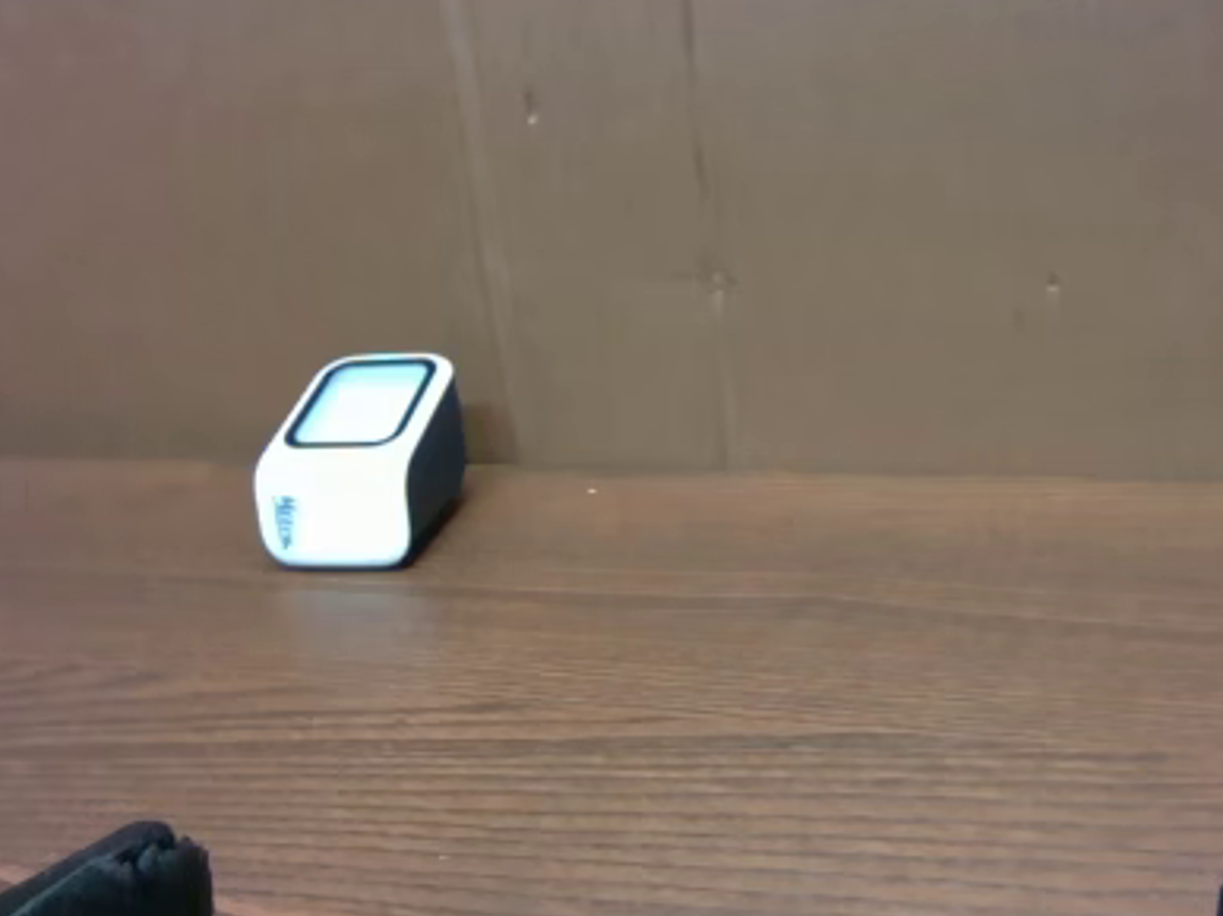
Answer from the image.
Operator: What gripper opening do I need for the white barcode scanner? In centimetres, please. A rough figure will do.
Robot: around 11 cm
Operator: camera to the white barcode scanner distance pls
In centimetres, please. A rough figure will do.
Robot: around 55 cm
